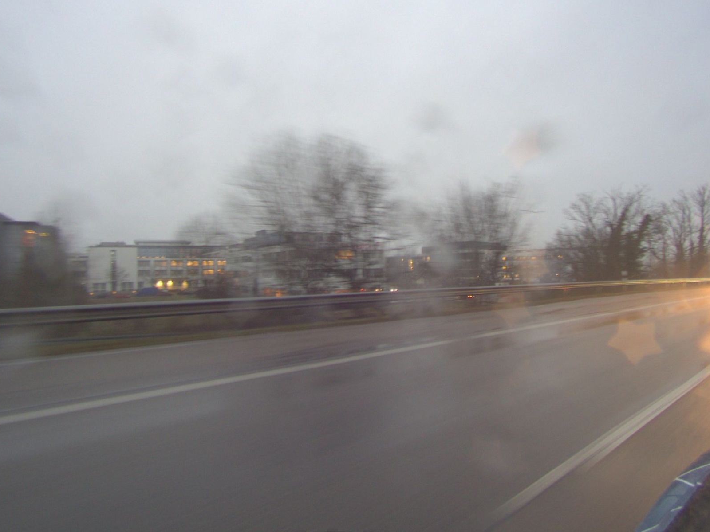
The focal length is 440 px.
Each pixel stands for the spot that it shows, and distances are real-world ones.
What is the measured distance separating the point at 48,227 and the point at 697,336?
32.6 m

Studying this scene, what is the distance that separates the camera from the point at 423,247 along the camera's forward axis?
28.9 m

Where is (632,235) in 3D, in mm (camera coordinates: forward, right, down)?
(40538, 24775, -2645)

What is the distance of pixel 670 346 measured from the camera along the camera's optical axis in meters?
8.38

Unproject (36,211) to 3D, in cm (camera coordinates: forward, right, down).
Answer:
(2755, -2056, -337)

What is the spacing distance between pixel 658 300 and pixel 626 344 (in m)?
14.0

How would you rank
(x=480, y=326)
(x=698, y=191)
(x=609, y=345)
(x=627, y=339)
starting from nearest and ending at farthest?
(x=609, y=345), (x=627, y=339), (x=480, y=326), (x=698, y=191)

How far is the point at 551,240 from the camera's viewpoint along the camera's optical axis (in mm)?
46998

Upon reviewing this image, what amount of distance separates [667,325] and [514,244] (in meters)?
16.4

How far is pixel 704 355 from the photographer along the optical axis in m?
7.49

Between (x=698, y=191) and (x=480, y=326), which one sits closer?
(x=480, y=326)

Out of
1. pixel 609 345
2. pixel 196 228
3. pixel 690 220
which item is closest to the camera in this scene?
pixel 609 345

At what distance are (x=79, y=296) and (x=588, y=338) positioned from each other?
106ft

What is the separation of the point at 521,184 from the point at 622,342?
50.4 feet

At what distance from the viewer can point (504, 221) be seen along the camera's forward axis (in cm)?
2492

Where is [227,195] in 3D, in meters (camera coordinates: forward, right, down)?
(16.83, -4.95, -2.63)

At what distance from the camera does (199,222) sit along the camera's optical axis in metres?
34.8

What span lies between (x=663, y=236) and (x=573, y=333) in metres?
39.8

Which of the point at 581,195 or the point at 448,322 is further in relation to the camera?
the point at 581,195

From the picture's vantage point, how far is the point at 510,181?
24.8 metres

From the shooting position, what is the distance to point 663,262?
1649 inches

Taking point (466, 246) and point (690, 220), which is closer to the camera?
point (466, 246)

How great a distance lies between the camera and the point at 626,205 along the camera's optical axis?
39.0 metres
